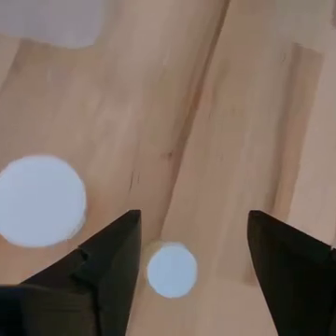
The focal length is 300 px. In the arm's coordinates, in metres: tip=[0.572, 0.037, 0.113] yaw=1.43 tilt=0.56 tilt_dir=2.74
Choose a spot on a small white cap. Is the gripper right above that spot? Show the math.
Small white cap: pixel (172, 271)
Spot straight below the gripper: (160, 224)
Gap right in the picture ~ -0.001 m
Gap up in the picture ~ -0.023 m
Picture right, in the arm's axes = (cos(yaw), sin(yaw)) = (cos(1.43), sin(1.43)) = (0.140, 0.990)
Picture up, in the arm's axes = (-sin(yaw), cos(yaw)) = (-0.990, 0.140)
Move = gap right * picture right + gap up * picture up = -0.001 * (0.140, 0.990) + (-0.023) * (-0.990, 0.140) = (0.023, -0.004) m
Target = tip + move = (0.572, 0.037) + (0.023, -0.004) = (0.595, 0.033) m
Length of the move = sqrt(0.023**2 + (-0.004)**2) = 0.023 m
Lined up (within 0.02 m)? 0.023 >= 0.02, so no
